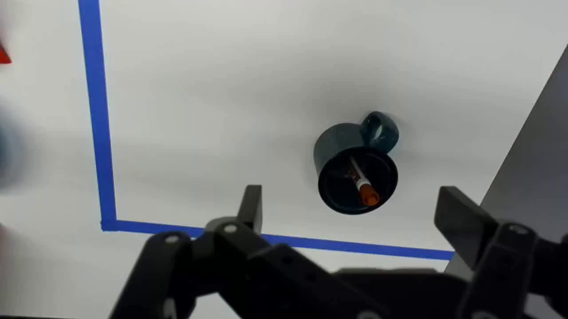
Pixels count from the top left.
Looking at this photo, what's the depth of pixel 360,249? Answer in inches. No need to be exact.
23 in.

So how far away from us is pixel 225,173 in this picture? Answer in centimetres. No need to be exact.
50 cm.

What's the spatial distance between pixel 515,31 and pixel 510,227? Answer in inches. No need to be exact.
16 in.

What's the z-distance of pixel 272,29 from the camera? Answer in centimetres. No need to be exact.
40 cm.

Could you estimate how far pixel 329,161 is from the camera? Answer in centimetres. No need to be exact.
40 cm.

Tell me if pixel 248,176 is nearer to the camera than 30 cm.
No.

